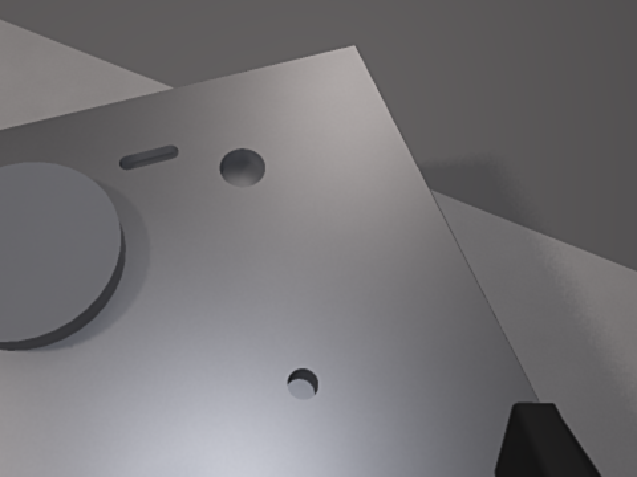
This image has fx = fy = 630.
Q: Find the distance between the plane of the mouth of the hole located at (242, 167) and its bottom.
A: 6 mm
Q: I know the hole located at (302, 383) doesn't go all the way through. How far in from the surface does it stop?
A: 10 mm
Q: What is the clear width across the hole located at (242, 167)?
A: 12 mm
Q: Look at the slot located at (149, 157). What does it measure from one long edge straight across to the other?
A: 5 mm
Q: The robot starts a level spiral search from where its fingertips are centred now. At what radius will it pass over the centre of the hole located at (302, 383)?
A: 27 mm
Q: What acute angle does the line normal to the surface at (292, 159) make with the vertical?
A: 0 deg
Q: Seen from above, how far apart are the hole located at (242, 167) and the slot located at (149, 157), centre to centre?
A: 25 mm
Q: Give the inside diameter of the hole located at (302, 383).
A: 7 mm
